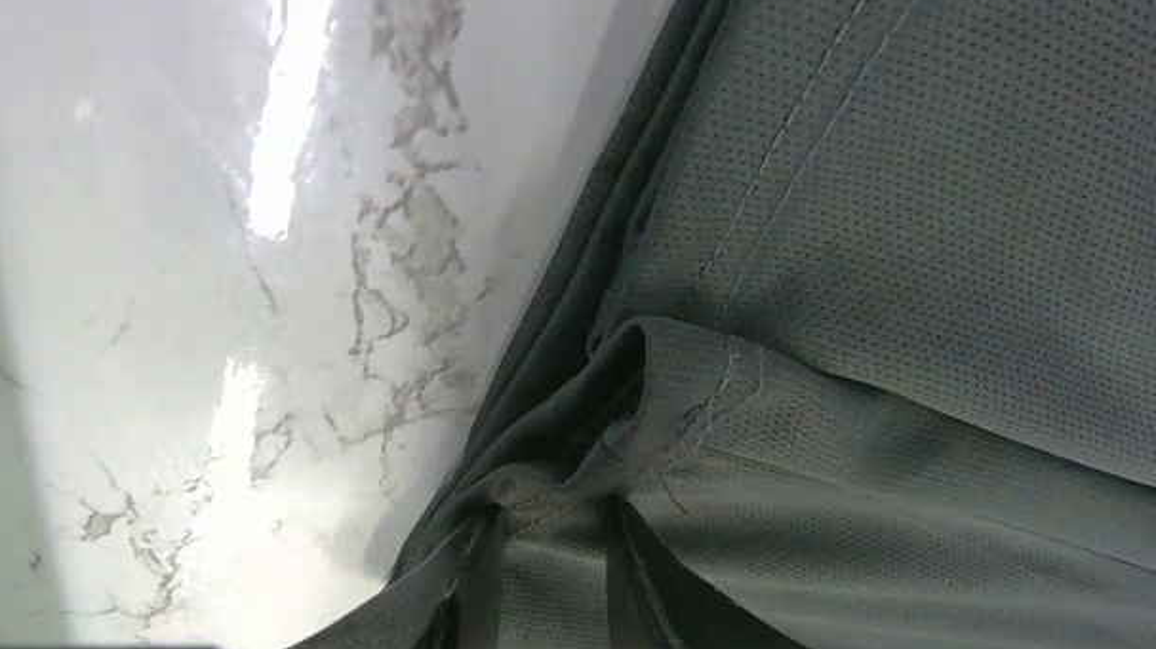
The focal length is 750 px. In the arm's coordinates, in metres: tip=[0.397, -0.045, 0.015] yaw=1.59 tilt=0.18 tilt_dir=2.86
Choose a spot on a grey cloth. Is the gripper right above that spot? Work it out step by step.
Grey cloth: at (840, 322)
Where the gripper would land: (548, 510)
Offset right in the picture ≈ 0.049 m
Offset up in the picture ≈ 0.044 m
Picture right, in the arm's axes = (cos(yaw), sin(yaw)) = (cos(1.59), sin(1.59)) = (-0.019, 1.000)
Picture up, in the arm's axes = (-sin(yaw), cos(yaw)) = (-1.000, -0.019)
Move = offset right × picture right + offset up × picture up = 0.049 × (-0.019, 1.000) + 0.044 × (-1.000, -0.019) = (-0.045, 0.048) m
Target = tip + move = (0.397, -0.045) + (-0.045, 0.048) = (0.352, 0.003) m
Distance to move = √((-0.045)² + 0.048²) = 0.066 m
Lined up (within 0.02 m)? 0.066 ≥ 0.02, so no
